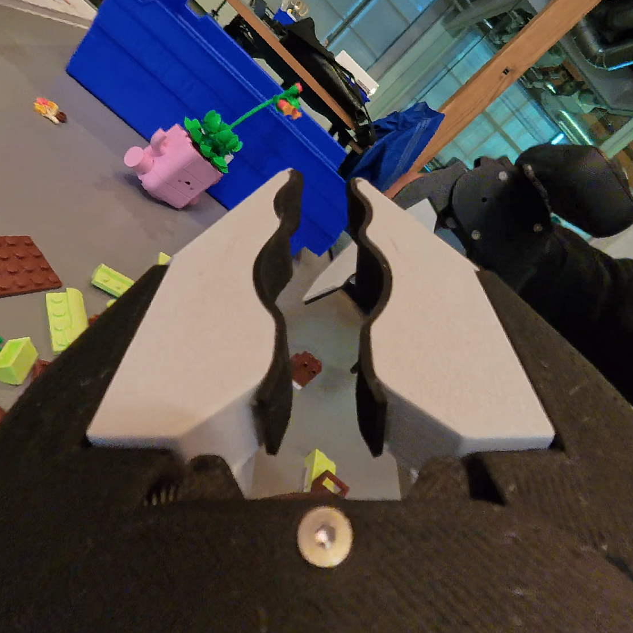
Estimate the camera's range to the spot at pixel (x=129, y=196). Somewhere near 12.8 inches.
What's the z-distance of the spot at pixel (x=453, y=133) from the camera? 106.4 inches or so.
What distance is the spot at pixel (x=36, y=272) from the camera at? The spot at pixel (x=36, y=272) sits about 8.6 inches away.
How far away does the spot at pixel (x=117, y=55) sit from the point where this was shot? Approximately 14.0 inches.
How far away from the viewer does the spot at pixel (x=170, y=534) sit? Maybe 2.2 inches.
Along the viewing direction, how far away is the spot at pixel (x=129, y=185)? 13.1 inches.
